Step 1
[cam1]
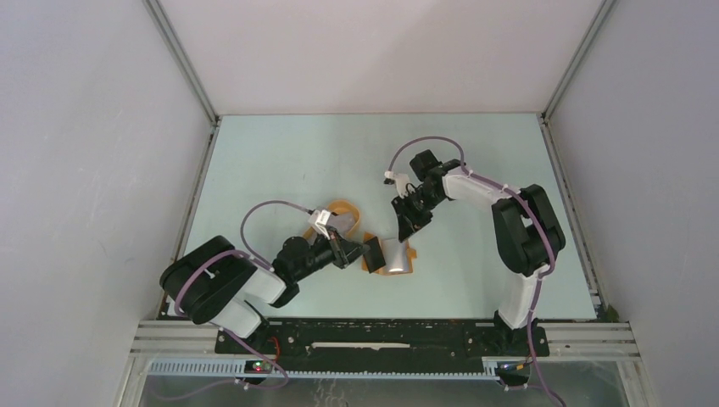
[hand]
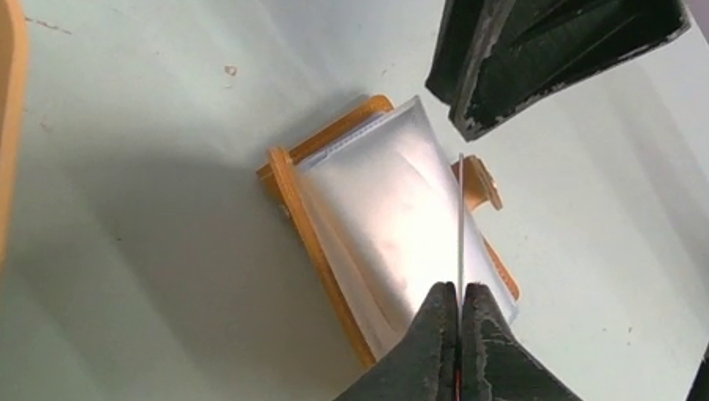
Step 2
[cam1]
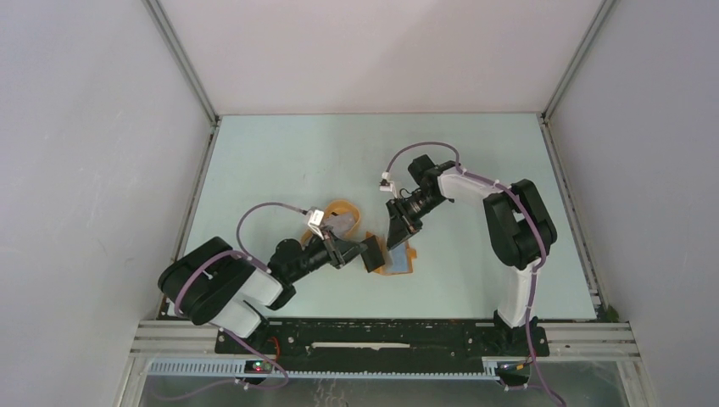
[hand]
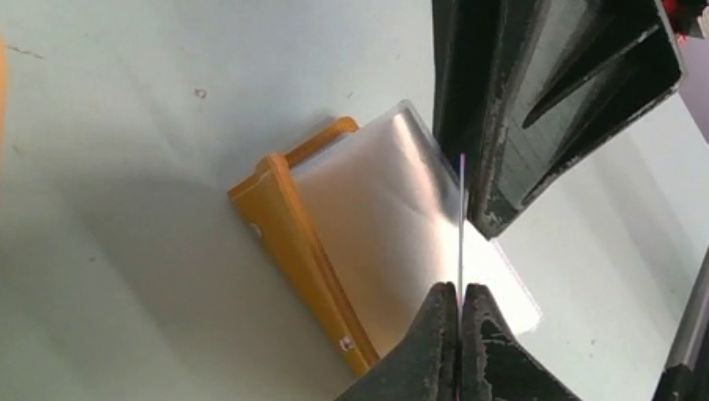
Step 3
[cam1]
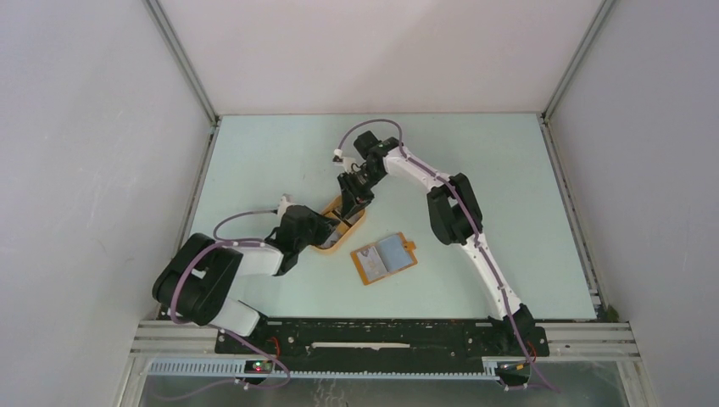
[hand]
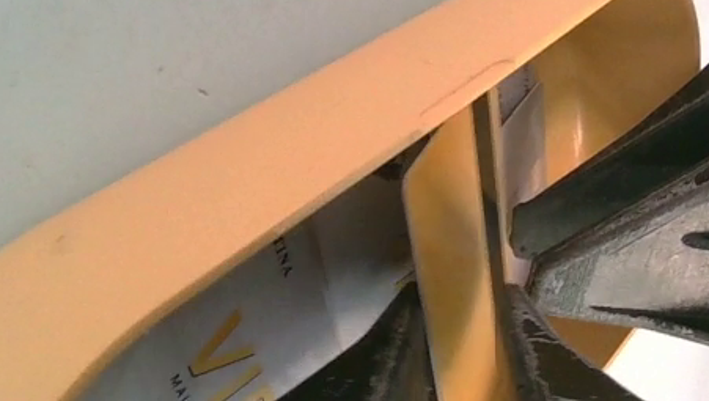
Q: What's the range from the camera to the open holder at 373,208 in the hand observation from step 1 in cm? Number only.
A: 22.3
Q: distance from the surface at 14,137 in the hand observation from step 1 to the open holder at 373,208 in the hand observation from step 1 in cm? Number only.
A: 10.8
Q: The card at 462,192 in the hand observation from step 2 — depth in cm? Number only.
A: 20.8
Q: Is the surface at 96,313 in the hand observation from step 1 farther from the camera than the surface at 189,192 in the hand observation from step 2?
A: No
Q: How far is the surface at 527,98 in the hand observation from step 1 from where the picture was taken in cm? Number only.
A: 22.2
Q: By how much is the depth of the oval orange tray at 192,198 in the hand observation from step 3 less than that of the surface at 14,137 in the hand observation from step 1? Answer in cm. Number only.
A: 4.7
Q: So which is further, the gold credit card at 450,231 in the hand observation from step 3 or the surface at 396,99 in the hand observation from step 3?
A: gold credit card at 450,231 in the hand observation from step 3
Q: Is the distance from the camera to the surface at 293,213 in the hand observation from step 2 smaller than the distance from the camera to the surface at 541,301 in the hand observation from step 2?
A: Yes
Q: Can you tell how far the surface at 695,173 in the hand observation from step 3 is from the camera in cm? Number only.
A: 12.9
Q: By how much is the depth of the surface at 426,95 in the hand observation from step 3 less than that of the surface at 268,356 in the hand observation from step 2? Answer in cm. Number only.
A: 11.5
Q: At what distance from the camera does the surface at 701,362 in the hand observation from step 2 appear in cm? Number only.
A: 41.1
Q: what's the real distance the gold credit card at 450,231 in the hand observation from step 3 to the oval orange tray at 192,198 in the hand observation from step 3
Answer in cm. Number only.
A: 5.6
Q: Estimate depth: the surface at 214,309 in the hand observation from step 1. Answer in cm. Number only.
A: 20.5
